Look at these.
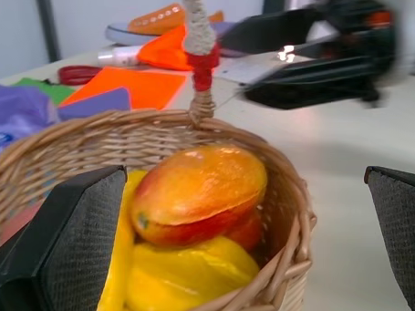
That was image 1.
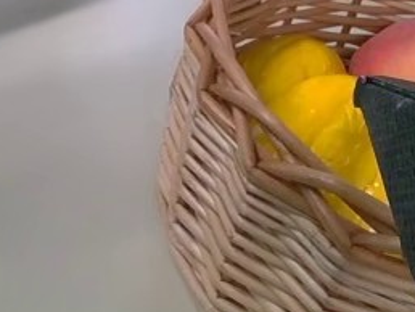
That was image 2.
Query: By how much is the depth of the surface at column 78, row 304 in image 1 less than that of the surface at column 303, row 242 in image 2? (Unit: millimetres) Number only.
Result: 116
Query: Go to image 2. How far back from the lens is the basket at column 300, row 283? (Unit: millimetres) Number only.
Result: 197
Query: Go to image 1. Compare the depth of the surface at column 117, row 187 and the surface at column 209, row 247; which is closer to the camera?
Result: surface at column 117, row 187
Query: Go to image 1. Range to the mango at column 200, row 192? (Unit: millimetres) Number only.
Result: 209
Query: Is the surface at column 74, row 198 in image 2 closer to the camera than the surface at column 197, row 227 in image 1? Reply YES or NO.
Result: NO
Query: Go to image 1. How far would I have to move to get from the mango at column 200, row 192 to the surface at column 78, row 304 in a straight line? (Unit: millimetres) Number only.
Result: 140
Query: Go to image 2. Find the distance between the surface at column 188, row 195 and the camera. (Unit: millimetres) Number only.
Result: 229
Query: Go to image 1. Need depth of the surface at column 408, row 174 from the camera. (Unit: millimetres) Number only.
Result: 88
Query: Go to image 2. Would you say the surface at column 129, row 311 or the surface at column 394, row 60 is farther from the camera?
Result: surface at column 394, row 60
